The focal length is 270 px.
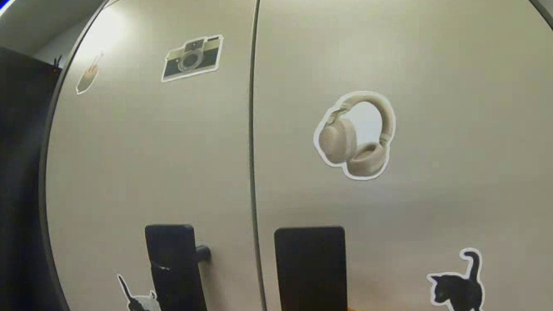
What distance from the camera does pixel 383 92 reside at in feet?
0.447

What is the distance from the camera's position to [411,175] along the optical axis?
123 mm

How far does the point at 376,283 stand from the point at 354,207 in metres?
0.048

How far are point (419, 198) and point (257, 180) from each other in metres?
0.086

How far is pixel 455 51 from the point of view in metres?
0.130

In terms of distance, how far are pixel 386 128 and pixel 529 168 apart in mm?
93

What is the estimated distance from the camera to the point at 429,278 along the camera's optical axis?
109 mm

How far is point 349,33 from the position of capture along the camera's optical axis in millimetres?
150

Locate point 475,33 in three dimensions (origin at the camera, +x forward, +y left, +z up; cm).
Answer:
(12.8, -12.7, 10.5)

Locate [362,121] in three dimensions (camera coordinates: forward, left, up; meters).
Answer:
(0.136, -0.045, 0.022)

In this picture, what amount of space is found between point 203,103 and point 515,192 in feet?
0.644

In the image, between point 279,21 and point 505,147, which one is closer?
point 505,147

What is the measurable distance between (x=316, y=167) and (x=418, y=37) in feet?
0.382

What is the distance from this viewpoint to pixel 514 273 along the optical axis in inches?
3.63

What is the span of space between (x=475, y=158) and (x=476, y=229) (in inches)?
1.73

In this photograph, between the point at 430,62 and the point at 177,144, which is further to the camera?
the point at 177,144

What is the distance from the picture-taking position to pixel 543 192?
0.317ft

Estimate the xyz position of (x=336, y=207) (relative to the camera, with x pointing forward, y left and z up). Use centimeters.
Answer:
(13.0, -3.0, -2.9)

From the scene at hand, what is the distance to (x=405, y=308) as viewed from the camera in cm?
10.8

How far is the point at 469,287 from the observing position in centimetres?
10.0
